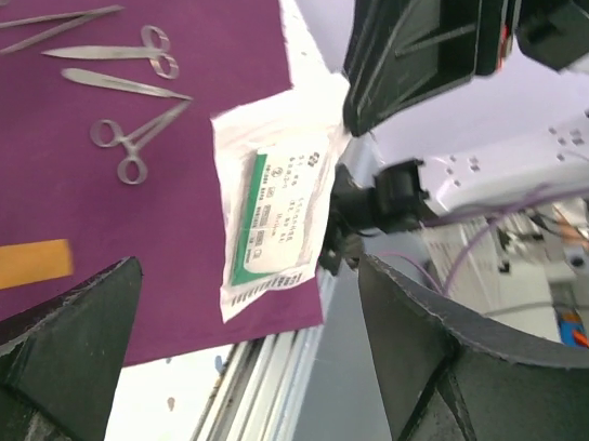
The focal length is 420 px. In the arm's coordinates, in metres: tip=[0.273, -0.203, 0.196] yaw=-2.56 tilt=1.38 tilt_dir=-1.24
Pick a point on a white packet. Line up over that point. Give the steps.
White packet: pixel (279, 144)
Spot straight below the gripper: (12, 306)
Gap right in the picture: about -0.008 m, after correcting for the viewing angle (in raw pixels, the point is right of the landing spot)
Gap up in the picture: about 0.035 m
Picture right, in the arm's axes = (cos(yaw), sin(yaw)) = (cos(-2.56), sin(-2.56)) = (-0.836, -0.549)
Picture up, in the arm's axes = (-sin(yaw), cos(yaw)) = (0.549, -0.836)
Move = gap right * picture right + gap up * picture up = -0.008 * (-0.836, -0.549) + 0.035 * (0.549, -0.836) = (0.026, -0.025) m
New position = tip + move = (0.273, -0.203) + (0.026, -0.025) = (0.299, -0.228) m
Distance to move = sqrt(0.026^2 + (-0.025)^2) = 0.036 m
Lined up before moving (within 0.02 m)? 0.036 >= 0.02, so no
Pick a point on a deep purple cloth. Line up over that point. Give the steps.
Deep purple cloth: pixel (14, 173)
Spot straight below the gripper: (12, 306)
Gap right in the picture: about -0.018 m
Gap up in the picture: about 0.081 m
Picture right, in the arm's axes = (cos(yaw), sin(yaw)) = (cos(-2.56), sin(-2.56)) = (-0.836, -0.549)
Picture up, in the arm's axes = (-sin(yaw), cos(yaw)) = (0.549, -0.836)
Move = gap right * picture right + gap up * picture up = -0.018 * (-0.836, -0.549) + 0.081 * (0.549, -0.836) = (0.060, -0.058) m
New position = tip + move = (0.273, -0.203) + (0.060, -0.058) = (0.333, -0.261) m
Distance to move = sqrt(0.060^2 + (-0.058)^2) = 0.083 m
Lined up before moving (within 0.02 m)? 0.083 >= 0.02, so no
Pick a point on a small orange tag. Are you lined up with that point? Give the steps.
Small orange tag: pixel (14, 265)
Spot straight below the gripper: (12, 306)
Gap right in the picture: about -0.005 m
Gap up in the picture: about 0.024 m
Picture right, in the arm's axes = (cos(yaw), sin(yaw)) = (cos(-2.56), sin(-2.56)) = (-0.836, -0.549)
Picture up, in the arm's axes = (-sin(yaw), cos(yaw)) = (0.549, -0.836)
Move = gap right * picture right + gap up * picture up = -0.005 * (-0.836, -0.549) + 0.024 * (0.549, -0.836) = (0.017, -0.017) m
New position = tip + move = (0.273, -0.203) + (0.017, -0.017) = (0.290, -0.220) m
Distance to move = sqrt(0.017^2 + (-0.017)^2) = 0.024 m
Lined up (within 0.02 m)? 0.024 >= 0.02, so no
